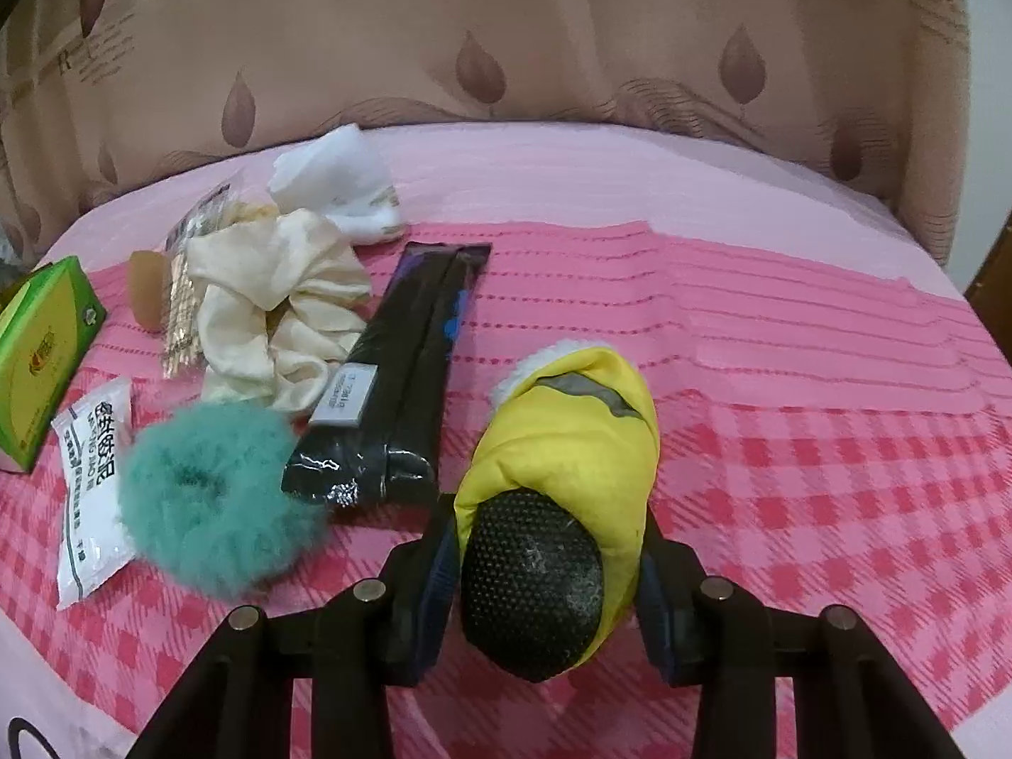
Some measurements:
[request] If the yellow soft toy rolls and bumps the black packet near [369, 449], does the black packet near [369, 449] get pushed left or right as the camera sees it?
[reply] left
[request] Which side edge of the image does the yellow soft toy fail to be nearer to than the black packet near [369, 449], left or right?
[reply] left
